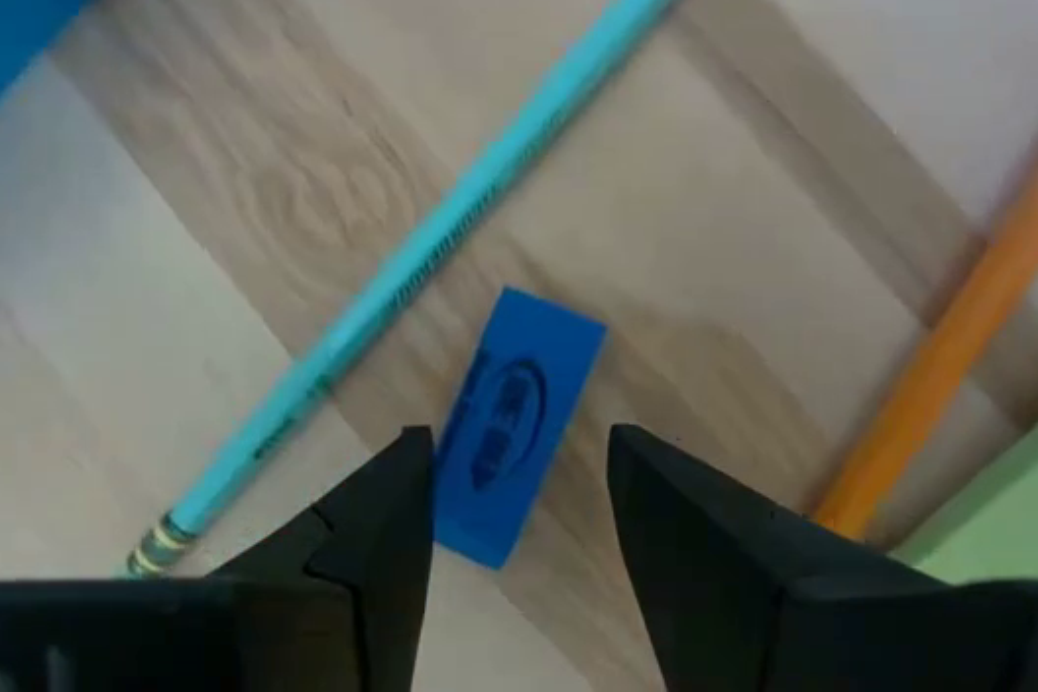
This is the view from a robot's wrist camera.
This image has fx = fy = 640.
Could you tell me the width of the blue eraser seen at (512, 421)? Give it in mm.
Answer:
20 millimetres
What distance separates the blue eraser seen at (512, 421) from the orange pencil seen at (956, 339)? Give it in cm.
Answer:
7.5 centimetres
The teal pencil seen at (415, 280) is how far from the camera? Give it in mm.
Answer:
122 millimetres
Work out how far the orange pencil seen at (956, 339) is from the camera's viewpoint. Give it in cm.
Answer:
10.4 centimetres
